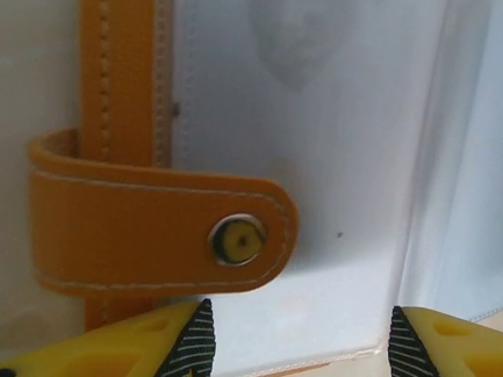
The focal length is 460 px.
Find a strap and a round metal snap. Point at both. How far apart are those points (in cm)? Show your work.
Strap: pixel (122, 231), depth: about 6.5 cm
Round metal snap: pixel (238, 234), depth: about 7.2 cm
Offset across the image: about 1.6 cm
Depth offset = 7.2 - 6.5 = 0.7 cm
Straight-line distance = sqrt(offset across the image^2 + depth offset^2) = sqrt(1.6^2 + 0.7^2) = 1.7 cm
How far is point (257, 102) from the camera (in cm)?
8.5
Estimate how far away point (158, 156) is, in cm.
7.9
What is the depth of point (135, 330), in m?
0.077
